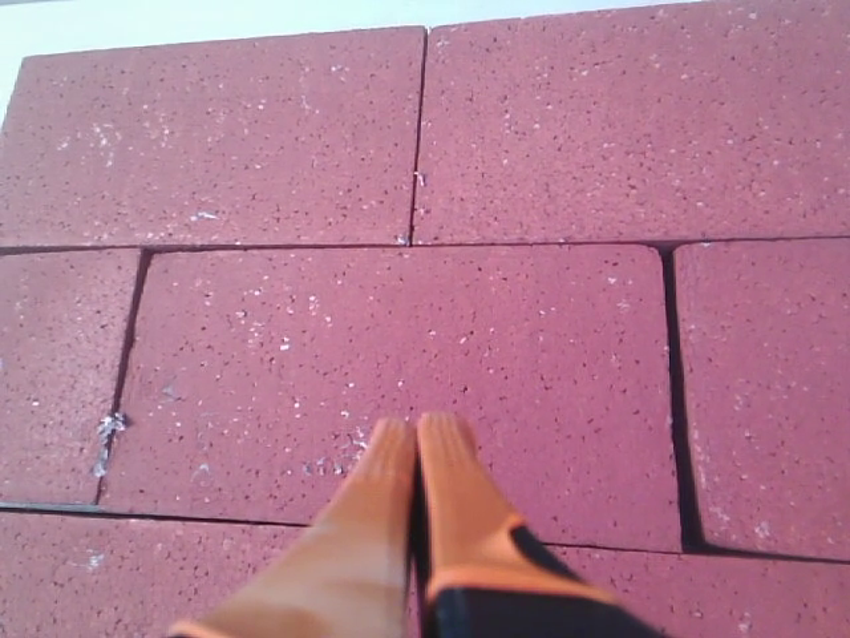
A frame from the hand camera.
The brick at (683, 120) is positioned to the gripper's right.
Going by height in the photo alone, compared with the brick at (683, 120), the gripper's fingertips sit lower.
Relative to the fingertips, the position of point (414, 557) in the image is lower.
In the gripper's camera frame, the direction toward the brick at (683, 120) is up.
